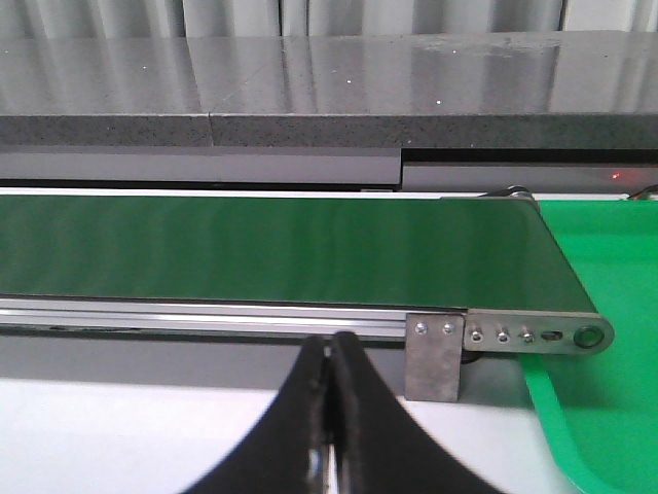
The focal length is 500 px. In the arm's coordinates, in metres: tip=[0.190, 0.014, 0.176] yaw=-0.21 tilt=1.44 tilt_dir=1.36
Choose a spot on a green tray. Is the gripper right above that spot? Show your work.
Green tray: at (594, 401)
Spot straight below the gripper: below the picture
Gap right in the picture ≈ 0.158 m
Gap up in the picture ≈ 0.149 m
Picture right, in the arm's axes = (cos(yaw), sin(yaw)) = (cos(-0.21), sin(-0.21)) = (0.978, -0.208)
Picture up, in the arm's axes = (-sin(yaw), cos(yaw)) = (0.208, 0.978)
Move = gap right * picture right + gap up * picture up = 0.158 * (0.978, -0.208) + 0.149 * (0.208, 0.978) = (0.186, 0.113) m
Target = tip + move = (0.190, 0.014) + (0.186, 0.113) = (0.376, 0.127) m
Length of the move = sqrt(0.186^2 + 0.113^2) = 0.218 m
Lined up (within 0.02 m)? 0.218 >= 0.02, so no
